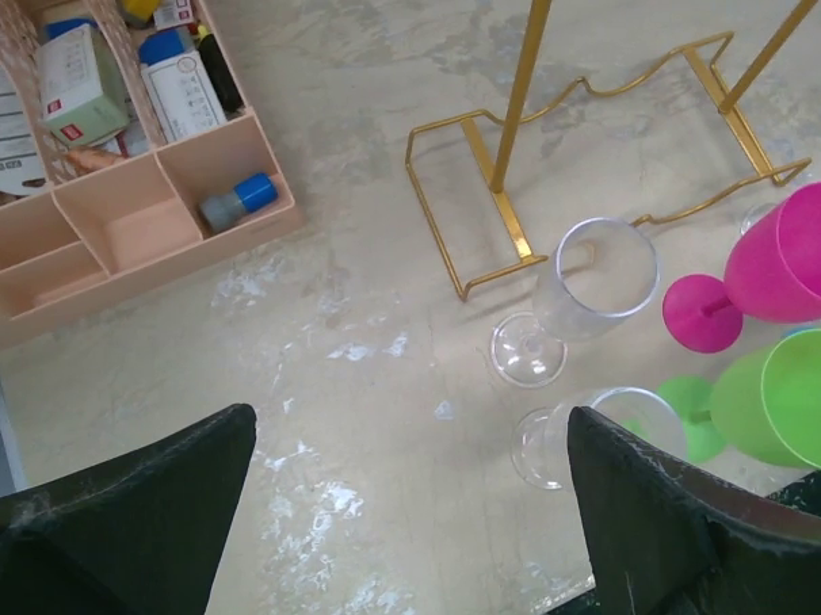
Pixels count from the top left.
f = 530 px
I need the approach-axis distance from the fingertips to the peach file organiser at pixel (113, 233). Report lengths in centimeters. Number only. 28.8
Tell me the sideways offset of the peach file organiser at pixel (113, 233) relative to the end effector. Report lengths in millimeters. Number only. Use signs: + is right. -274
